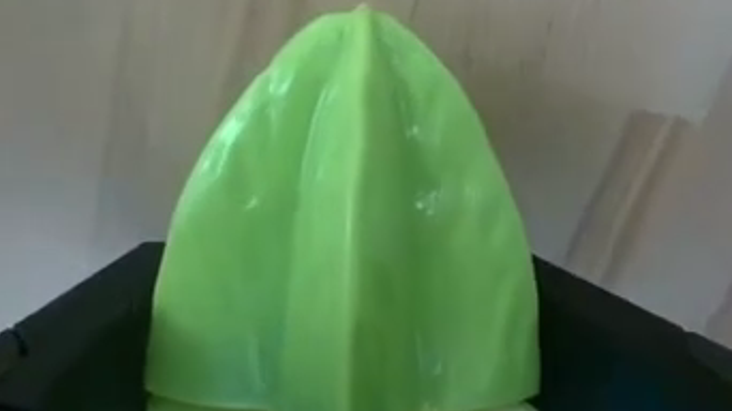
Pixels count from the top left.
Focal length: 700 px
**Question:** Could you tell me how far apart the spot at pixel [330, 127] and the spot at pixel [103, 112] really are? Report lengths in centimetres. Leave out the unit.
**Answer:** 4.1

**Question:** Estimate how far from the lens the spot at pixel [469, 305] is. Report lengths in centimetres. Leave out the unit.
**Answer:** 8.2

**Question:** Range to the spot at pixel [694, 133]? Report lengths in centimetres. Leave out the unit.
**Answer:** 11.7

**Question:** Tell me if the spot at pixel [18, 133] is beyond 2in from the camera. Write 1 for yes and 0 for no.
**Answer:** 1

